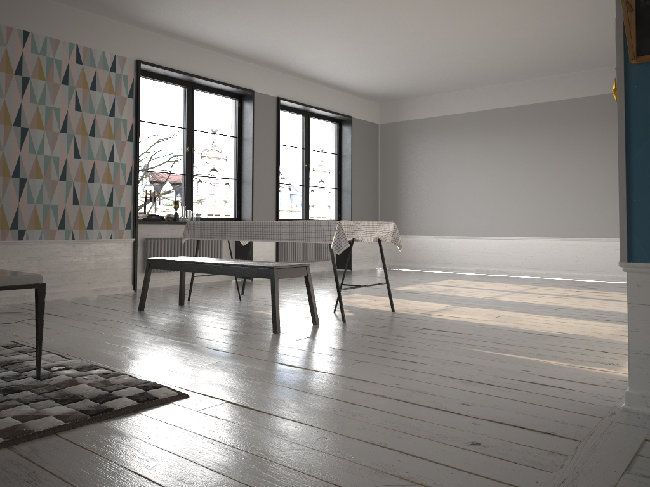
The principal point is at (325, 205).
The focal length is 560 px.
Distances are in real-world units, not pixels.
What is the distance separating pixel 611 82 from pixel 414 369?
21.7 feet

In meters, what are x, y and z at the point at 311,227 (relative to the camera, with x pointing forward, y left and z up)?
(4.49, 0.11, -0.18)

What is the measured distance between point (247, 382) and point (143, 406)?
1.76 feet

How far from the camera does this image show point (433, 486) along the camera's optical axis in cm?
159

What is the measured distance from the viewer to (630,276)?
89.7 inches

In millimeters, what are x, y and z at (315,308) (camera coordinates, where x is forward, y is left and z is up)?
(4202, 74, -774)

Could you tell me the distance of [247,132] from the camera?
306 inches

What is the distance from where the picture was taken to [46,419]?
6.75ft

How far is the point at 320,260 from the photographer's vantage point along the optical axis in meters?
9.20

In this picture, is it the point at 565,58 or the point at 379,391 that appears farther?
the point at 565,58

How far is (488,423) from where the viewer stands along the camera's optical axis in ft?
6.92

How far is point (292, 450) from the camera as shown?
72.3 inches

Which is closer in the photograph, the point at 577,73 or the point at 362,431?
the point at 362,431

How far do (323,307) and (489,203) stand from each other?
186 inches

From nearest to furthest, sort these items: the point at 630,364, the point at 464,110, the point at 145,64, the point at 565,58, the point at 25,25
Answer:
the point at 630,364 → the point at 25,25 → the point at 145,64 → the point at 565,58 → the point at 464,110

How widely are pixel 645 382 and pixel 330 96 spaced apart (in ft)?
24.4

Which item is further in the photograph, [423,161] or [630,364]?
[423,161]

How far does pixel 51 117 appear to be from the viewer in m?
5.61

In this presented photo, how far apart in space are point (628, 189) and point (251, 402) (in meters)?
1.78

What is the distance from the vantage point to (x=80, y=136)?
230 inches

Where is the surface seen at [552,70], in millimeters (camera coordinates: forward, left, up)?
(8042, -3259, 1937)

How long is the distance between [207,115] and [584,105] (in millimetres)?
41171

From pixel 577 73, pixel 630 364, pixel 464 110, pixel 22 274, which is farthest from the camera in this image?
pixel 464 110
